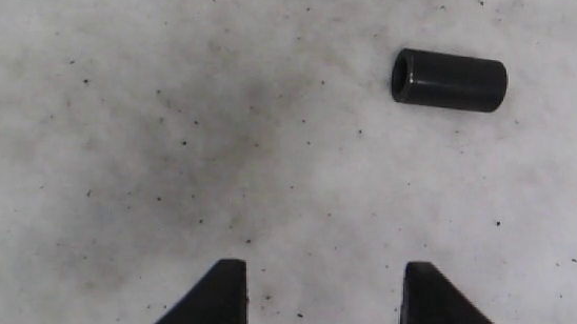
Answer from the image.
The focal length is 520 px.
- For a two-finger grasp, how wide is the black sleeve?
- 1.7 cm.
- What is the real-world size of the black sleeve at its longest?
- 3.7 cm.
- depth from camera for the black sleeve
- 16.4 cm.
